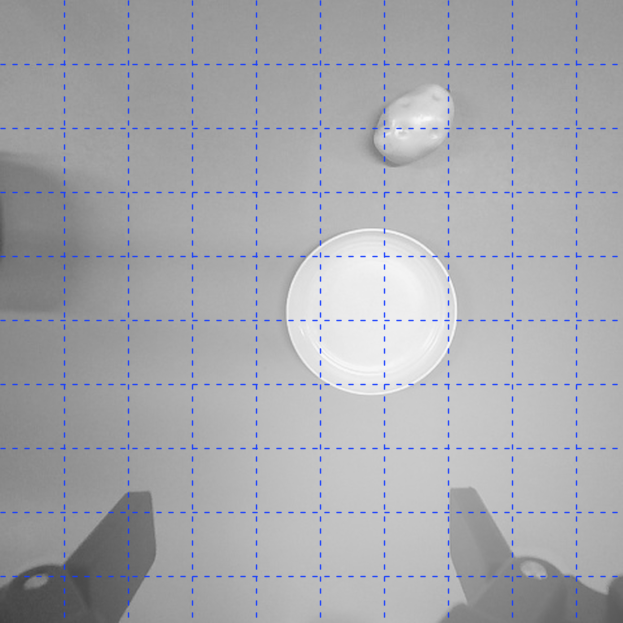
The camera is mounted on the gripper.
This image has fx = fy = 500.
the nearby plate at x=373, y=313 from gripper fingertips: 44 cm.
